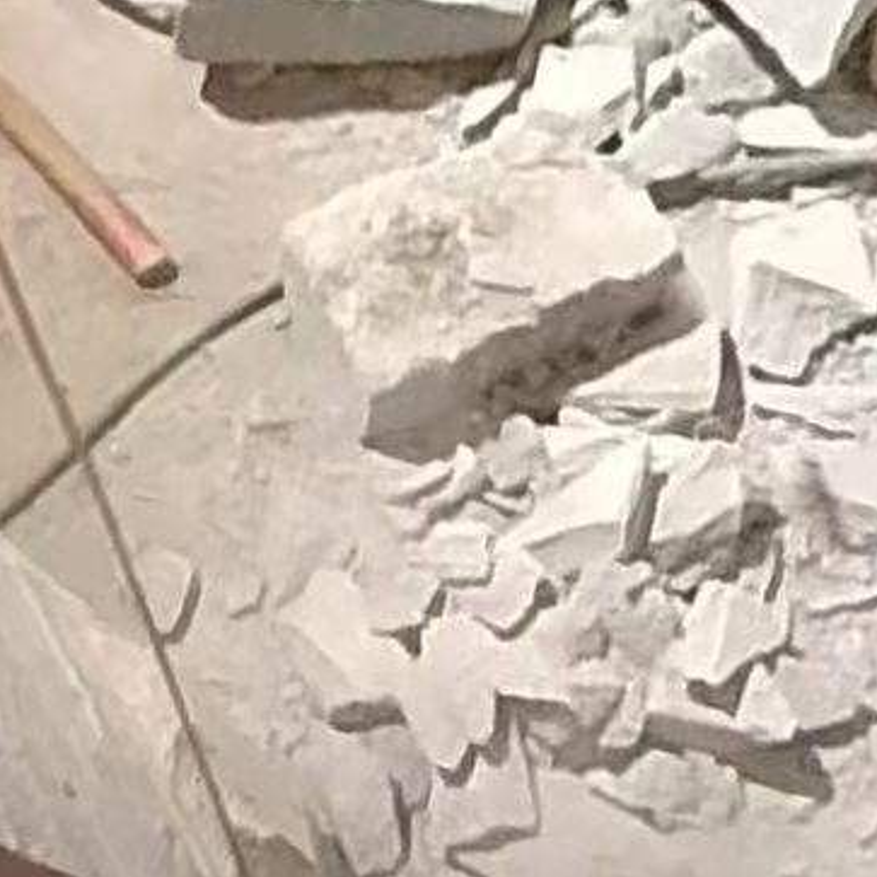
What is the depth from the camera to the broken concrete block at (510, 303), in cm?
99.9
